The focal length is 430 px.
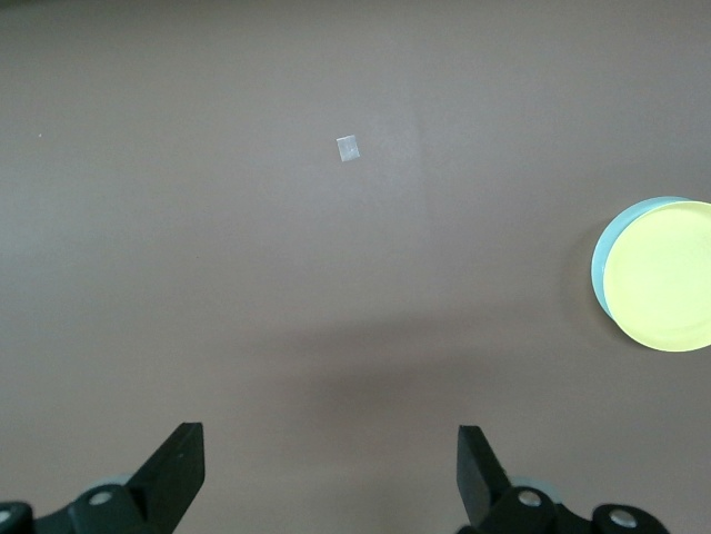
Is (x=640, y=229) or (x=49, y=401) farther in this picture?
(x=49, y=401)

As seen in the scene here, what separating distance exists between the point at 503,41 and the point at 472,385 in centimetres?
44.4

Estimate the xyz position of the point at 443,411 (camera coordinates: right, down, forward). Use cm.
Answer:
(11.8, 19.3, 59.5)

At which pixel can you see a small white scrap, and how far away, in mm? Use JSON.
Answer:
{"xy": [347, 148], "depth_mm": 556}

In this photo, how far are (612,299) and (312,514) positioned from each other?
515mm

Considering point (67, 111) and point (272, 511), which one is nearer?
point (67, 111)

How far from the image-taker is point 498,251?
0.562m

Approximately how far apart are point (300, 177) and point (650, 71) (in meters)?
0.452

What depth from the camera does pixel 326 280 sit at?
581 millimetres

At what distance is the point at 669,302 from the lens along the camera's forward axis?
1.810 ft

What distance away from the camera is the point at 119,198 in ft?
1.914

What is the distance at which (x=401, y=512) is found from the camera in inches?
24.36

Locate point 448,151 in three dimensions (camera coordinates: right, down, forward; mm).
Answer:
(114, -153, 549)

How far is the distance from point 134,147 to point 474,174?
17.75 inches

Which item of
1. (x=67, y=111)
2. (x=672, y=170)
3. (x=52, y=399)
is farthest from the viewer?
(x=52, y=399)

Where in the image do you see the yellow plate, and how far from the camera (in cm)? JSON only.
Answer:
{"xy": [666, 275], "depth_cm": 54.7}

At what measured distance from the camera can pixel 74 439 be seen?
2.091 ft

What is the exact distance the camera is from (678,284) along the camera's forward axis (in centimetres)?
54.8

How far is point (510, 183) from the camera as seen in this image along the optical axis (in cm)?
55.0
